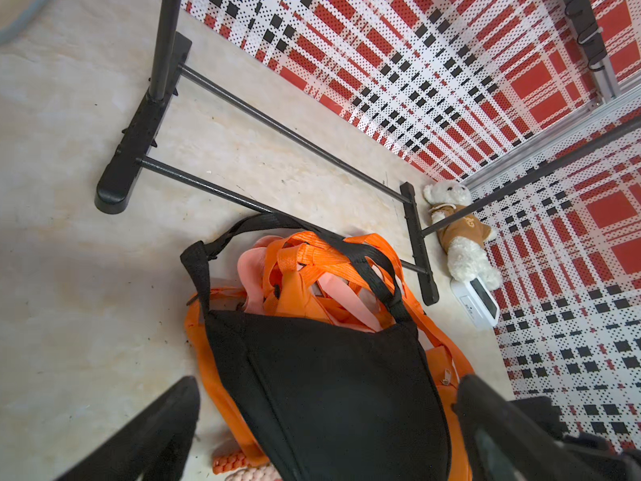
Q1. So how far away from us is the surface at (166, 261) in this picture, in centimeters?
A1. Close to 31.3 cm.

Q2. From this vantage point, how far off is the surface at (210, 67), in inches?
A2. Maybe 18.9 in.

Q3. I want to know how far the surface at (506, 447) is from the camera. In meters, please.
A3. Looks like 0.068 m.

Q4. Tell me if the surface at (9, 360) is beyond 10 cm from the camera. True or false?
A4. true

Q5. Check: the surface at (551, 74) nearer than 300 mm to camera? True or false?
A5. false

